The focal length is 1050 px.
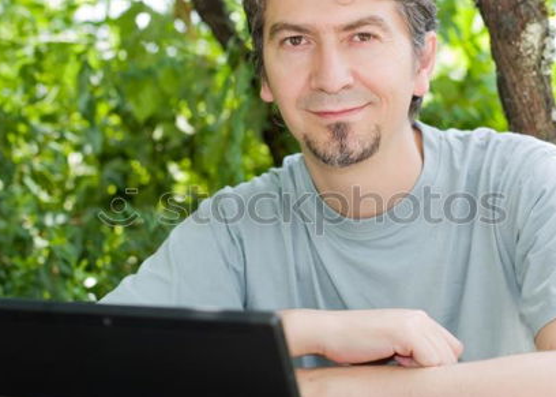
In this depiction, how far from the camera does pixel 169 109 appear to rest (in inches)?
140

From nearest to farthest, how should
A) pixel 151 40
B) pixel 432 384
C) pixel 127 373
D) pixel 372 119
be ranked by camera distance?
pixel 127 373 < pixel 432 384 < pixel 372 119 < pixel 151 40

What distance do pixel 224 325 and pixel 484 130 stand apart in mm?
1284

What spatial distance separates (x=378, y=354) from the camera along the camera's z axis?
60.8 inches

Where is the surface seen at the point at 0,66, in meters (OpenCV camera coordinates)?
(-1.20, -0.57, 4.58)

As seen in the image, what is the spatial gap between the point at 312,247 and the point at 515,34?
0.79 meters

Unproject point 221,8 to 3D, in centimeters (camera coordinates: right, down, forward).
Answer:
(-18, -59, 329)

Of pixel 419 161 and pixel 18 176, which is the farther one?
pixel 18 176

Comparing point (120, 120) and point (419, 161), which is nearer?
point (419, 161)

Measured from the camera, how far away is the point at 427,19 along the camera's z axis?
2.17 meters

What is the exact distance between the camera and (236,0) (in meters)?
3.54

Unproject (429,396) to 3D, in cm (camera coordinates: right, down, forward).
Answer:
(21, 28, 146)

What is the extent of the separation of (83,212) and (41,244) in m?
0.20

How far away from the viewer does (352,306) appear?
1993mm

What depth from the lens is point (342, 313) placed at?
162cm

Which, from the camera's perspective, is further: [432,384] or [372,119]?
[372,119]

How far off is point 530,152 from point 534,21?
58cm

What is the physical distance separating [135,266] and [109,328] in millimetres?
2345

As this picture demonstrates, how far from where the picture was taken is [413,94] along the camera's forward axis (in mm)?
2231

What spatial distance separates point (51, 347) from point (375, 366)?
60cm

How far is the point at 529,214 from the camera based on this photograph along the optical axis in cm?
186

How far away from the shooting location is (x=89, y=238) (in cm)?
343

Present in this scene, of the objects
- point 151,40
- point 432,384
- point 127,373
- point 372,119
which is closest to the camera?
point 127,373
